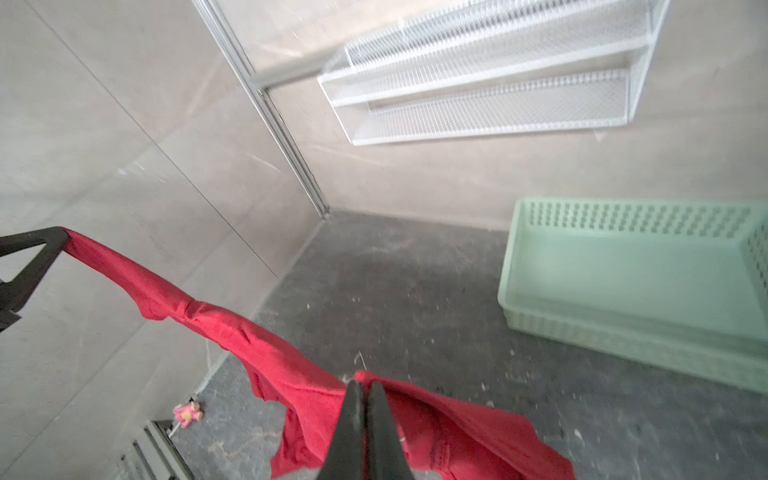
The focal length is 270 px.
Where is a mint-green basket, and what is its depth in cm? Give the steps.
Location: (638, 281)
Endpoints: (632, 358), (636, 200)
Size in pixels = sqrt((636 - 632)^2 + (358 - 200)^2) = 158 px
Real size: about 24.7 cm
Distance from the camera = focal length * real size / size in pixels = 270 * 24.7 / 158 = 42.2 cm
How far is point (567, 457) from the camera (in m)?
0.36
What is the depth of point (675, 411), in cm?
35.4
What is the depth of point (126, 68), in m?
0.53
